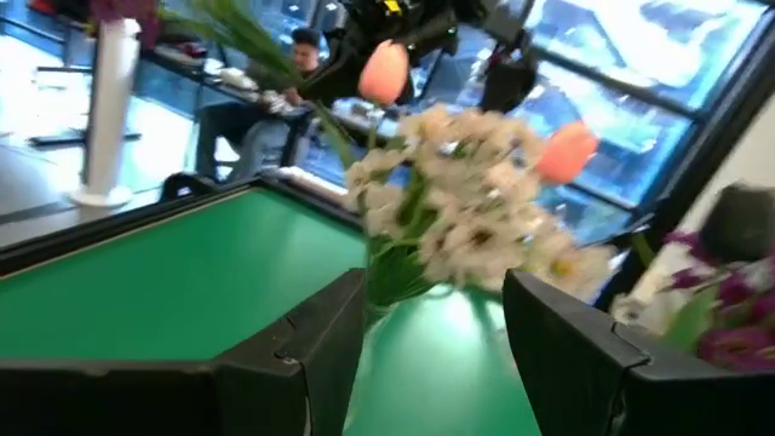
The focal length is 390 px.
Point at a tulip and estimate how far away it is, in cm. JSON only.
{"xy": [572, 144], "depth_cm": 26.9}
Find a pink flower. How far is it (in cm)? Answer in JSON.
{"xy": [385, 70], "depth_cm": 30.3}
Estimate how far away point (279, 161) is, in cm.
255.1
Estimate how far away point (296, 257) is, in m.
0.637
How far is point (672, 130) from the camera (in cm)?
315.8
